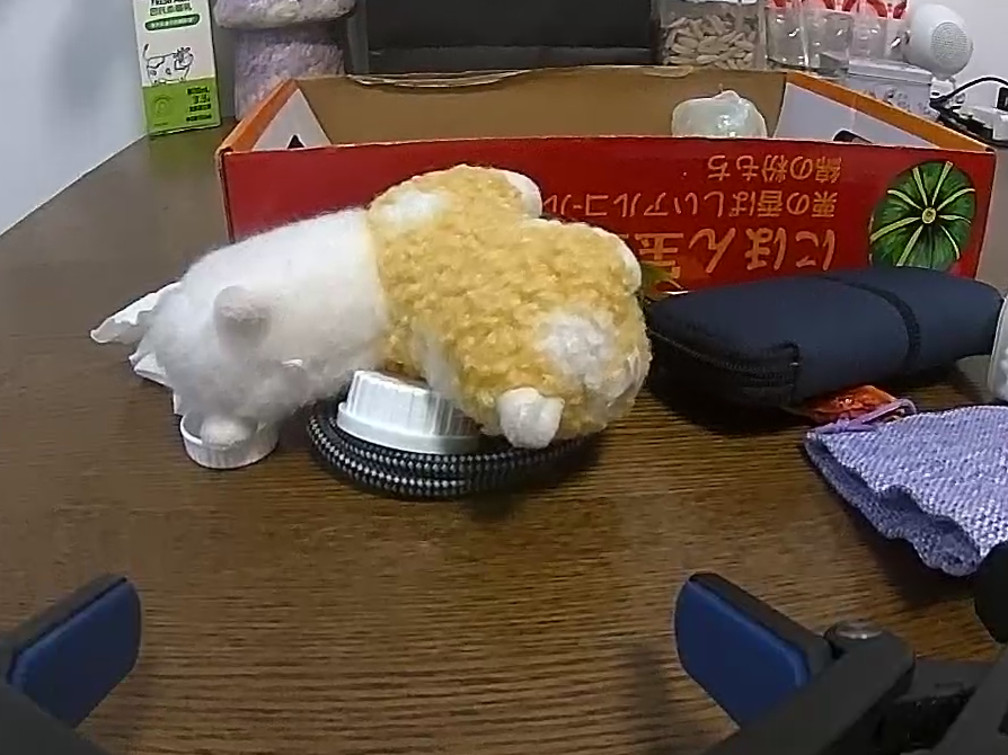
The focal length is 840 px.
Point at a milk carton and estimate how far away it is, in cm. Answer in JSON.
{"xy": [175, 44], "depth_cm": 73.4}
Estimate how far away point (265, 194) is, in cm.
29.9
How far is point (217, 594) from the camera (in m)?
0.200
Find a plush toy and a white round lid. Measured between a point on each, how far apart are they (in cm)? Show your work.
Plush toy: at (450, 284), depth ≈ 20.7 cm
White round lid: at (388, 410), depth ≈ 22.6 cm
Offset across the image ≈ 3.6 cm
Depth offset = 22.6 − 20.7 = 1.9 cm
Straight-line distance = √(offset across the image² + depth offset²) = √(3.6² + 1.9²) = 4.1 cm
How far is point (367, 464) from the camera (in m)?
0.229
